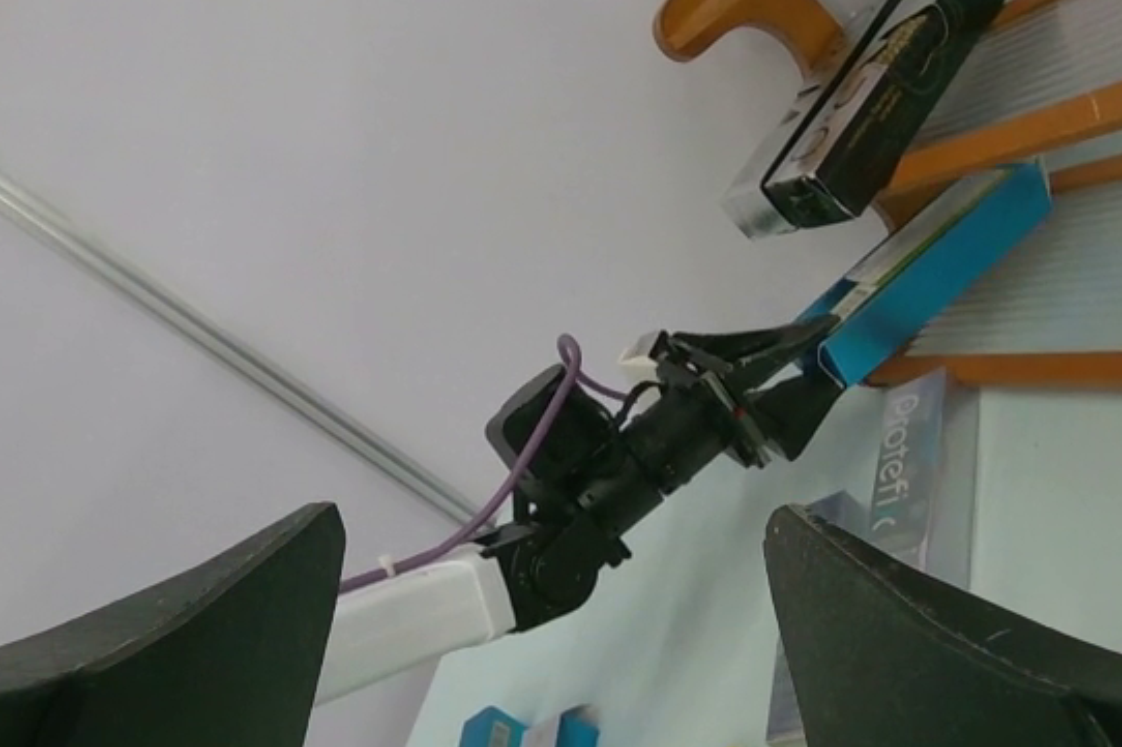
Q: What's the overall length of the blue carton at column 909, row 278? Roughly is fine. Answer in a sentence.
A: It comes to about 8 in.
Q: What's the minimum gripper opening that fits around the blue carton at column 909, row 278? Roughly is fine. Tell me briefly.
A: About 2 in across.
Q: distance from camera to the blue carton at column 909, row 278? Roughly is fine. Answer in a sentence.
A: Its depth is about 20 in.
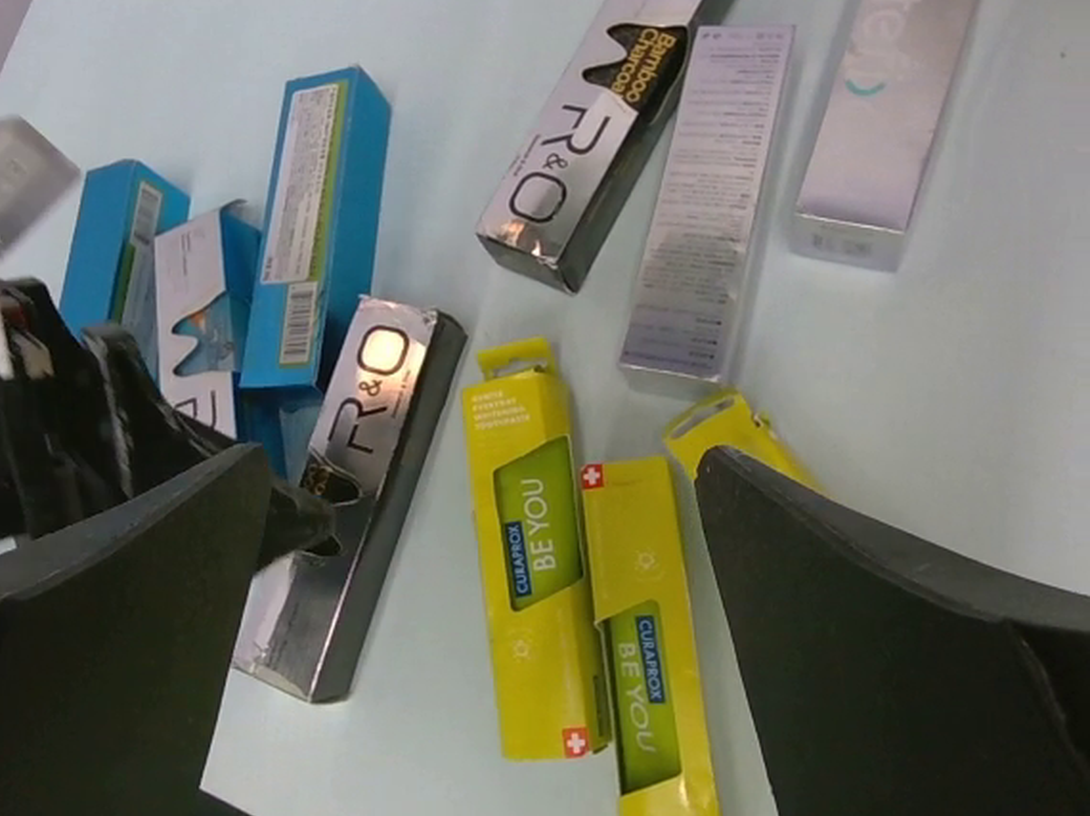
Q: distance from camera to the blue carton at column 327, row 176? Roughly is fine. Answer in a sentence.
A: Its depth is about 16 in.
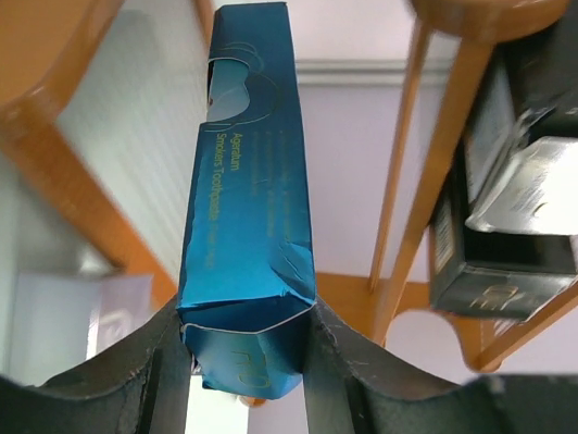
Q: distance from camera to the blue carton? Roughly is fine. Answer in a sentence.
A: Its depth is about 4 in.
